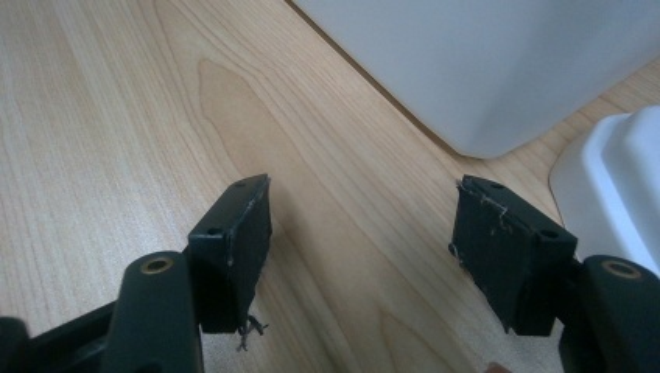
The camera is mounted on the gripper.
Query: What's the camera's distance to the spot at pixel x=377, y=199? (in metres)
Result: Roughly 0.115m.
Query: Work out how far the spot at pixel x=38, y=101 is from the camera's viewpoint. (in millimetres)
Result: The depth is 137mm.
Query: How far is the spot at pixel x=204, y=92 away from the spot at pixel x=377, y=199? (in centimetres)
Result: Approximately 8.4cm.
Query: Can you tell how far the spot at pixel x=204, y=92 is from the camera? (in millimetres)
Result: Its depth is about 139mm.
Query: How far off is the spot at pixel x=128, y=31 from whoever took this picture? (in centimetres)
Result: Around 15.9cm.
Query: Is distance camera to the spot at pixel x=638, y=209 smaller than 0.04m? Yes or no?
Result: No
